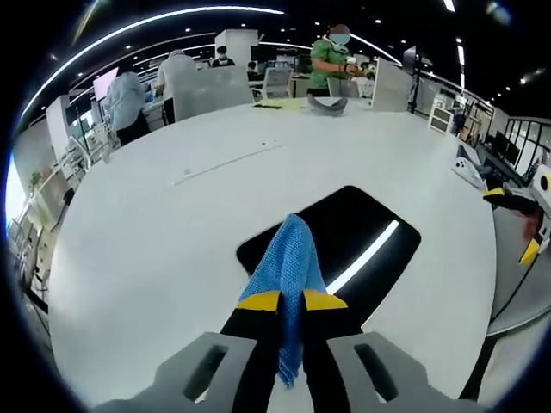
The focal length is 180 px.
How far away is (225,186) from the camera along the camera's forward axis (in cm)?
30.9

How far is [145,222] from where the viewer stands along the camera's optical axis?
0.797 feet

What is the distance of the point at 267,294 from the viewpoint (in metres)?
0.099

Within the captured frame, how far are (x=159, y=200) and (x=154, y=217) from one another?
4.7cm

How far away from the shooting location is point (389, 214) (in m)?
0.253

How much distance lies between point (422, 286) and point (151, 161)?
0.654 metres

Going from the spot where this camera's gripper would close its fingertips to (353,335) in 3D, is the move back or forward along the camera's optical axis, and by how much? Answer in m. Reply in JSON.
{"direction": "back", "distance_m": 0.067}

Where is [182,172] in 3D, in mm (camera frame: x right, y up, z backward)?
(-225, 83, -348)

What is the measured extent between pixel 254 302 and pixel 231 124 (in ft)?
2.084

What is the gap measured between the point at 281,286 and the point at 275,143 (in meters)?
0.395

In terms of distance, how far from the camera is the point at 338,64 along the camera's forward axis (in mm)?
1082

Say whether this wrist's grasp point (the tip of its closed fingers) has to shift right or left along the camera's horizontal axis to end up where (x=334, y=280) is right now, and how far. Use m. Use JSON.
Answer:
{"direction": "right", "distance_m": 0.055}

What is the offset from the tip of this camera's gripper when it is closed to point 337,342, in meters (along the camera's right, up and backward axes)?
(0.022, -0.001, 0.070)

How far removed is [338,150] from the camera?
0.423 metres

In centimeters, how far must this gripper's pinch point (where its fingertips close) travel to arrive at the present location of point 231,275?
9.1

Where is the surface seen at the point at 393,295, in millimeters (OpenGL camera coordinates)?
(125, -98, -167)

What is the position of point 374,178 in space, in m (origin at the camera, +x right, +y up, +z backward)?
(0.179, 0.065, -0.335)

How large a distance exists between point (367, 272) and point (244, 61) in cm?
523.7

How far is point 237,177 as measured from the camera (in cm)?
32.8

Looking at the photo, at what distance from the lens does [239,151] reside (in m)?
0.406

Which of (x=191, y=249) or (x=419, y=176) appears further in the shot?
(x=419, y=176)

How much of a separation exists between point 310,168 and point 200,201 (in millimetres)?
216

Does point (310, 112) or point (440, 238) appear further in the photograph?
point (310, 112)

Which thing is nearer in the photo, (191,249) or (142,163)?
(191,249)

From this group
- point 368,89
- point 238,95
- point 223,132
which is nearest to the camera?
point 223,132

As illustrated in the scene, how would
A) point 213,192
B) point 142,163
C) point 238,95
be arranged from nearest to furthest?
point 213,192, point 142,163, point 238,95

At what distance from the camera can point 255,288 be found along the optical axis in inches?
4.67
